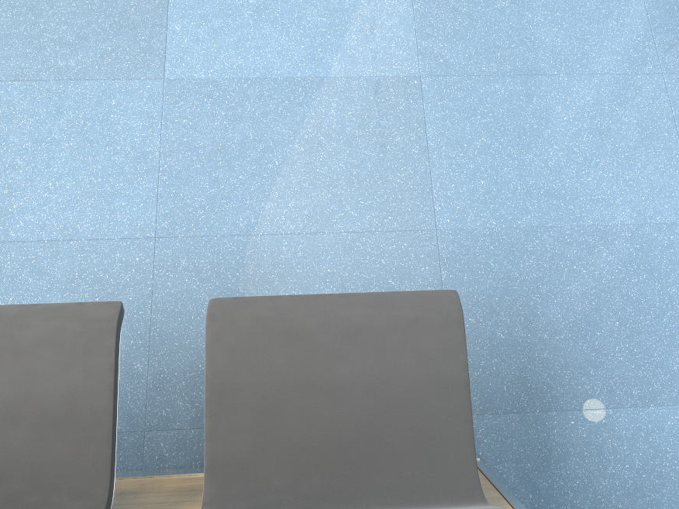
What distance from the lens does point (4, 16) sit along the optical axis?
80.4 inches

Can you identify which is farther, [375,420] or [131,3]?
[131,3]

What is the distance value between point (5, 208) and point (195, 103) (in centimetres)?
57

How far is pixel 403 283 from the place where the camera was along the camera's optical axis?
5.82 feet

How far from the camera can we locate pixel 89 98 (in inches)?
76.8

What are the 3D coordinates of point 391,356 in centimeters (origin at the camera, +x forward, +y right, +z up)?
(129, 10, -19)

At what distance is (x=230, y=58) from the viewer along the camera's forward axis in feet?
6.61

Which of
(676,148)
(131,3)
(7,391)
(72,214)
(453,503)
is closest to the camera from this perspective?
(453,503)

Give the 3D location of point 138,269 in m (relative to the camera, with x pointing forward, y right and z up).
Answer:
(1.77, -0.51, -0.04)

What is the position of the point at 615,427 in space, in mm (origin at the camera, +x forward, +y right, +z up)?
(1652, 674, -422)

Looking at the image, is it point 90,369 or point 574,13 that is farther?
point 574,13

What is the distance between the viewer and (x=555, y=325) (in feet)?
5.72

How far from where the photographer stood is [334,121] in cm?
195

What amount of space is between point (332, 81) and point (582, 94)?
0.74m

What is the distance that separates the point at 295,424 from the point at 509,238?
86 cm

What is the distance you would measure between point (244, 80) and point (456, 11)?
0.69 m

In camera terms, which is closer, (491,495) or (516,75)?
(491,495)

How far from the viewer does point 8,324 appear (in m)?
1.29

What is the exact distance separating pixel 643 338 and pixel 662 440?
0.84 feet

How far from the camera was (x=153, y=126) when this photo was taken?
6.31ft

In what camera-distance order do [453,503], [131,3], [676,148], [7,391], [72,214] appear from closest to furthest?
[453,503] → [7,391] → [72,214] → [676,148] → [131,3]

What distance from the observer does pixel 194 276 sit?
1.76 m

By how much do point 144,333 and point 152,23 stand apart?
94cm
